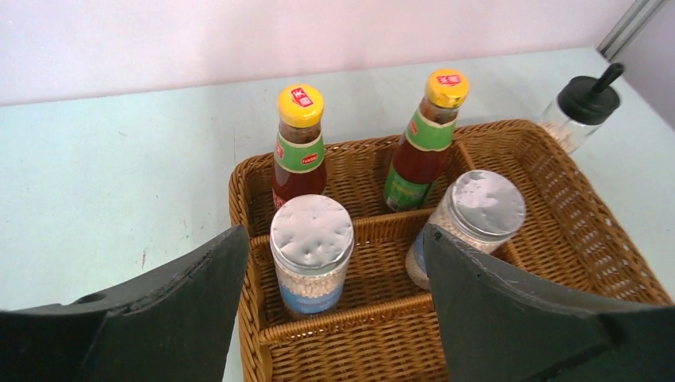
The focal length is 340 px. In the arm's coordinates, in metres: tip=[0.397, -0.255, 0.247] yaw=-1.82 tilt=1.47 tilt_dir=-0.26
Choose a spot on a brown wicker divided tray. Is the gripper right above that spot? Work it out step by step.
Brown wicker divided tray: pixel (371, 341)
Where the gripper would land: (322, 323)
Gap right in the picture ≈ 0.050 m
Gap up in the picture ≈ -0.005 m
Picture right, in the arm's axes = (cos(yaw), sin(yaw)) = (cos(-1.82), sin(-1.82)) = (-0.247, -0.969)
Picture up, in the arm's axes = (-sin(yaw), cos(yaw)) = (0.969, -0.247)
Move = gap right × picture right + gap up × picture up = 0.050 × (-0.247, -0.969) + (-0.005) × (0.969, -0.247) = (-0.017, -0.047) m
New position = tip + move = (0.397, -0.255) + (-0.017, -0.047) = (0.380, -0.302) m
Distance to move = √((-0.017)² + (-0.047)²) = 0.050 m
Lined up (within 0.02 m)? 0.050 ≥ 0.02, so no
